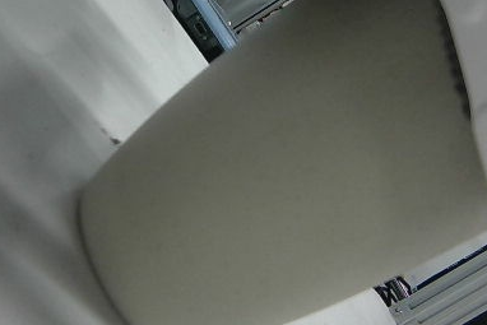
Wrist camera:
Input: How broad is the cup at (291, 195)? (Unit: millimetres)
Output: The real width of the cup at (291, 195) is roughly 59mm.
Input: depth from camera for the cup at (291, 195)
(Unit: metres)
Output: Relative to the camera, the cup at (291, 195) sits at a depth of 0.114m.
